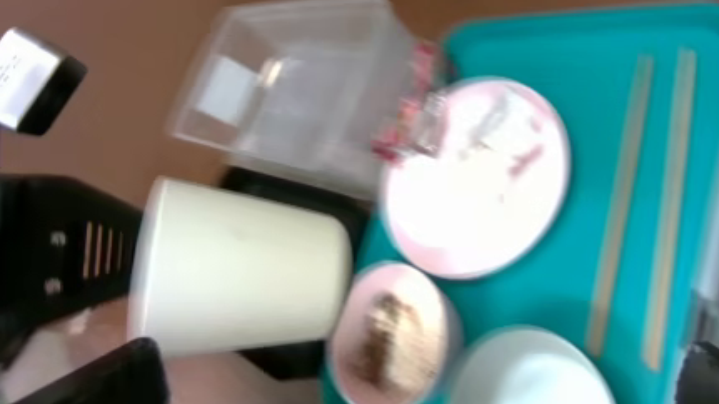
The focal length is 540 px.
depth to pixel (x=352, y=124)	0.503 m
camera distance difference pixel (x=372, y=22) vs pixel (x=614, y=149)	0.162 m
deeper of pixel (x=202, y=79) and pixel (x=608, y=176)	pixel (x=202, y=79)
